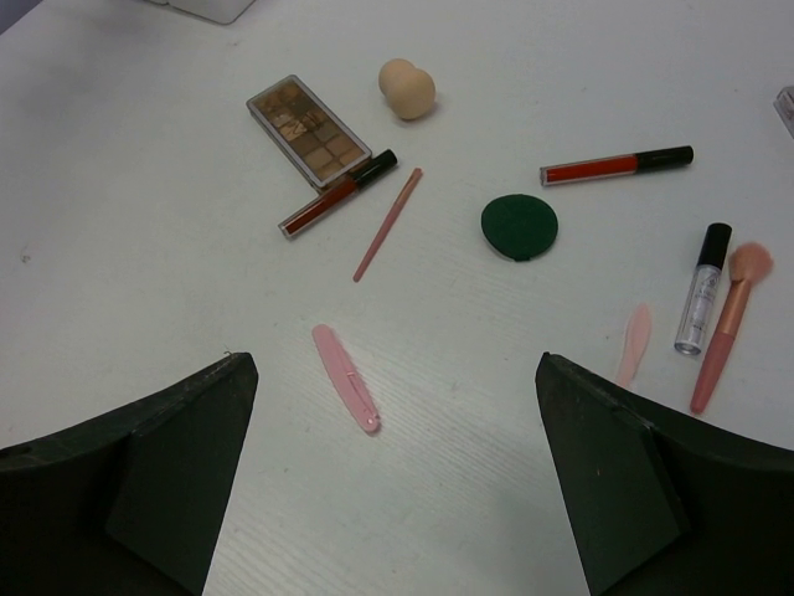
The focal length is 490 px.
If you packed items into a bag while scanning the picture left to right, would the red lip gloss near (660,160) go in after the brown eyeshadow palette? -> yes
If the brown eyeshadow palette is dragged toward the red lip gloss, which side of the brown eyeshadow palette trails, right or left? -> left
